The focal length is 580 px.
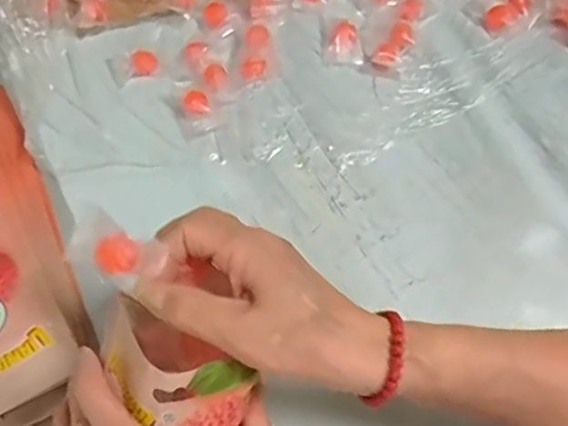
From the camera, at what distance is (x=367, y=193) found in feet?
1.49

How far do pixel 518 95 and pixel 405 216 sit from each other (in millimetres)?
159

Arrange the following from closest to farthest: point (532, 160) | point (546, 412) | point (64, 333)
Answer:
point (546, 412) → point (64, 333) → point (532, 160)

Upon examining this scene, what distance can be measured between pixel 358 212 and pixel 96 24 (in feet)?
0.95

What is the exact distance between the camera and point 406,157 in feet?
1.55

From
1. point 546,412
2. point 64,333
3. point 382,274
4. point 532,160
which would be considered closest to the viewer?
point 546,412

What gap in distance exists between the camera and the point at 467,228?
44.3 cm

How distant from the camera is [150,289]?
273 mm

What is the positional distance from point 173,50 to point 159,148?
0.335 feet

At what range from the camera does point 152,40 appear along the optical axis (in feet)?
1.70

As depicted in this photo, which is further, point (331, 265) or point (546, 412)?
point (331, 265)

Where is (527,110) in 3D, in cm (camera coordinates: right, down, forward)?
(21.0, -8.8, 49.5)

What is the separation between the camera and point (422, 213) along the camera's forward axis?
44.8 cm

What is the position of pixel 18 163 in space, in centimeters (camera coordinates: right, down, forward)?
(-20.3, -3.8, 43.9)

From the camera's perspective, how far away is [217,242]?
27.3cm

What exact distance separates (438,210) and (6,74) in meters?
0.36

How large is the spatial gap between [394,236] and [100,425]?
25.8cm

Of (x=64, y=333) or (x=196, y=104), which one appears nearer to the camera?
(x=64, y=333)

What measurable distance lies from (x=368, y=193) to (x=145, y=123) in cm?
19.5

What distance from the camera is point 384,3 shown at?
0.54 metres

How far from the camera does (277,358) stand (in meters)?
0.25

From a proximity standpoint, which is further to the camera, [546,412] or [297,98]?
[297,98]

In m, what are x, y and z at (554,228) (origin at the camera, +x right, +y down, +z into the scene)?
(0.210, 0.012, 0.445)
